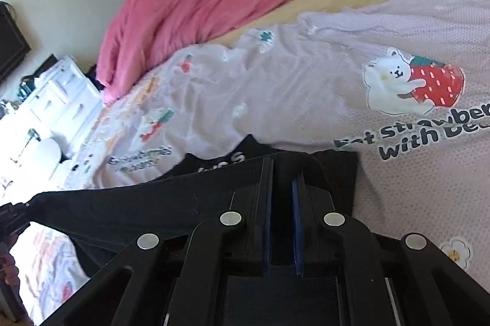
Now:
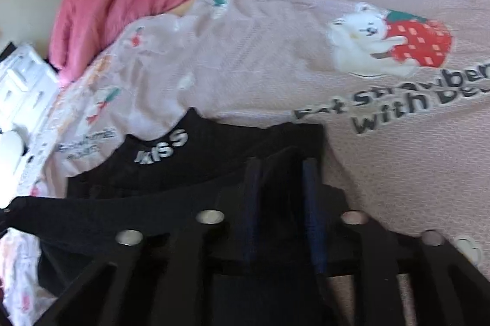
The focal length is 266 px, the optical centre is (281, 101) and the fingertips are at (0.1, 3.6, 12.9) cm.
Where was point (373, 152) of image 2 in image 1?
[394, 173]
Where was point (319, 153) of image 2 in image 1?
[355, 175]
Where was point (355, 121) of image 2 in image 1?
[382, 150]
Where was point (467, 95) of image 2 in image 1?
[469, 130]
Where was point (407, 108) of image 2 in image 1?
[422, 140]
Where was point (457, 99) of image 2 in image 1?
[461, 133]
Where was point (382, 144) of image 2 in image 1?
[401, 168]
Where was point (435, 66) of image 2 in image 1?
[447, 106]
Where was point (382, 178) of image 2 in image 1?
[400, 193]
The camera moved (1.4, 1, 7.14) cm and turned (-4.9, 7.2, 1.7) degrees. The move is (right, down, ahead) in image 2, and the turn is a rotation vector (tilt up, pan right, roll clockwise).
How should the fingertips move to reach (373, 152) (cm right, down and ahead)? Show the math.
Match in image 1: (394, 173)
Lens distortion: too large to triangulate
Estimated depth: about 20.3 cm
Right of the camera: about 7.4 cm
Down from the camera: about 4.1 cm
From the fingertips = (right, down, depth) - fingertips = (7.4, 4.1, 20.3) - (0.1, 3.6, 12.9) = (7.3, 0.5, 7.4) cm
Between the fingers? no
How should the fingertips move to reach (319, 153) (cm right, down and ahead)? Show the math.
Match in image 1: (355, 175)
Lens distortion: small
Without the rotation = (355, 175) rotated by (4.9, -7.2, -1.7) degrees = (321, 148)
Shift in y = 148 - 153 = -5 px, too small to triangulate
Estimated depth: about 21.6 cm
Right of the camera: about 3.2 cm
Down from the camera: about 4.4 cm
From the fingertips = (right, down, depth) - fingertips = (3.2, 4.4, 21.6) - (0.1, 3.6, 12.9) = (3.1, 0.8, 8.7) cm
Between the fingers? no
